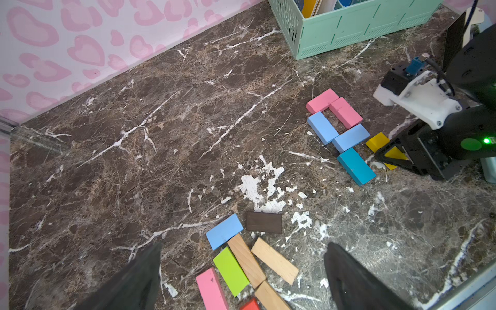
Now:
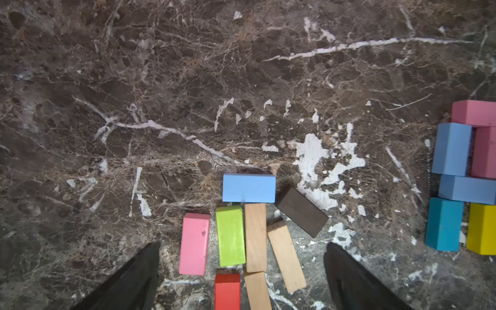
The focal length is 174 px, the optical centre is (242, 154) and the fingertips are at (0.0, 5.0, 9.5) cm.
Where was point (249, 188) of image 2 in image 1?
[224, 230]
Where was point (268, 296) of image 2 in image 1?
[281, 299]
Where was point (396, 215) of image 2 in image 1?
[325, 182]
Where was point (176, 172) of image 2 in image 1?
[181, 252]
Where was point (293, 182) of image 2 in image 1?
[250, 209]
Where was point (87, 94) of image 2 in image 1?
[116, 242]
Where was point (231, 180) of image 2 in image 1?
[211, 233]
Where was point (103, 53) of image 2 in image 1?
[118, 215]
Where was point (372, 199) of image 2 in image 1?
[303, 184]
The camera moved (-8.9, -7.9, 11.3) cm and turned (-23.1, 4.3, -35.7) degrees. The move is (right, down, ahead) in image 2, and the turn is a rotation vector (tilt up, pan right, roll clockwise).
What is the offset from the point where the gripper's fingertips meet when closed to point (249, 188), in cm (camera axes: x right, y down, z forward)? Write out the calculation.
Match in image 1: (224, 230)
Lens distortion: small
With the camera's turn undone = (224, 230) rotated by (23.1, -4.3, 35.7) degrees = (195, 133)
Disparity in y = 133 - 188 = -55 px
Pixels from centre = 133 - 154 = -21 px
Depth = (focal length * move down - pixels from centre * move ahead) / disparity = (174 * (-7.9) - (-21) * 11.3) / (-55) = (-1374.6 - (-237.3)) / (-55) = -1137.3 / (-55) = 20.7 cm
Right of the camera ≈ 0.8 cm
Down from the camera ≈ 3.8 cm
From the fingertips = (right, down, depth) - fingertips = (0.8, 3.8, 20.7) - (0.0, 5.0, 9.5) = (0.8, -1.2, 11.2) cm
Between the fingers? no
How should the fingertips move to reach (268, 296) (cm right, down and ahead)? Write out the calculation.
Match in image 1: (281, 299)
Lens distortion: small
With the camera's turn undone = (281, 299) rotated by (23.1, -4.3, 35.7) degrees = (207, 203)
Disparity in y = 203 - 296 = -93 px
Pixels from centre = 203 - 154 = 49 px
Depth = (focal length * move down - pixels from centre * move ahead) / disparity = (174 * (-7.9) - 49 * 11.3) / (-93) = (-1374.6 - 553.7) / (-93) = -1928.3 / (-93) = 20.7 cm
Right of the camera ≈ 3.1 cm
Down from the camera ≈ 15.9 cm
From the fingertips = (right, down, depth) - fingertips = (3.1, 15.9, 20.7) - (0.0, 5.0, 9.5) = (3.1, 10.9, 11.2) cm
Between the fingers? no
